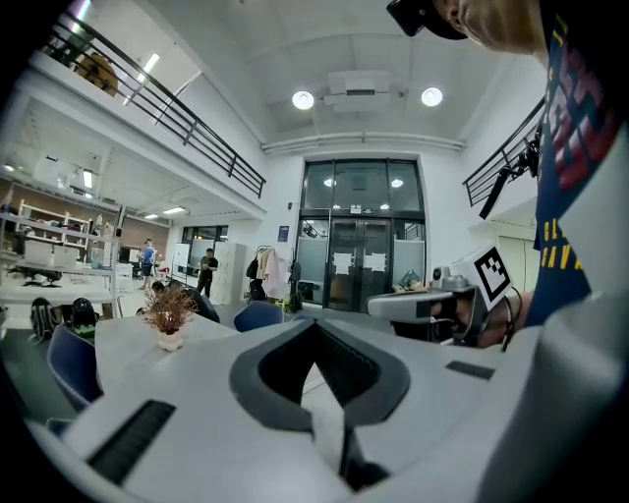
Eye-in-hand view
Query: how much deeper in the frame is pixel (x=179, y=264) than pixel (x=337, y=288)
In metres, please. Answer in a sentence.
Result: That's about 0.69 meters.
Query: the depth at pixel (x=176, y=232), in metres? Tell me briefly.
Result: Somewhere near 4.95 meters.
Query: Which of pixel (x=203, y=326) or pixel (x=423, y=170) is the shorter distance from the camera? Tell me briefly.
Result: pixel (x=203, y=326)
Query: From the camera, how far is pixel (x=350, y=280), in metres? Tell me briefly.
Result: About 3.64 meters from the camera.
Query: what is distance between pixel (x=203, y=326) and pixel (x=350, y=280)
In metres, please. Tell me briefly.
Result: Best guess: 3.36 meters.
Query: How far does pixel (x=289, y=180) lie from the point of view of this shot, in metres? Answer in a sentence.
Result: The depth is 4.17 meters.
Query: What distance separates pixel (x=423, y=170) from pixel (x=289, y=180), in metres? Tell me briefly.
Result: 3.82 meters
